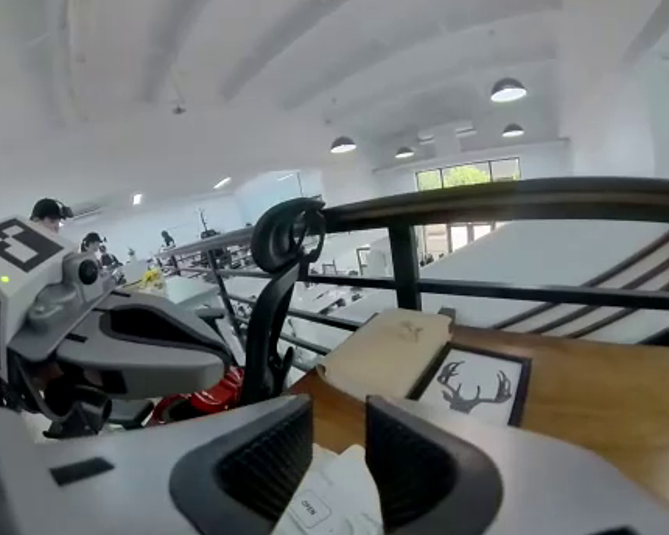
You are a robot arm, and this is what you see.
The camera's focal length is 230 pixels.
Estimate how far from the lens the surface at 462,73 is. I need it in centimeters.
341.5 centimeters
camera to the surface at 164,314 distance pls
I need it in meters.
0.150 meters
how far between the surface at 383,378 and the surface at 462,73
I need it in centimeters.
548.8 centimeters
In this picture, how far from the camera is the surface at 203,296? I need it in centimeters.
118.1 centimeters
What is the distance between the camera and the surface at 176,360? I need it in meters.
0.117 meters
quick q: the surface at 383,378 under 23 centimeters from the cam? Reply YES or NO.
NO
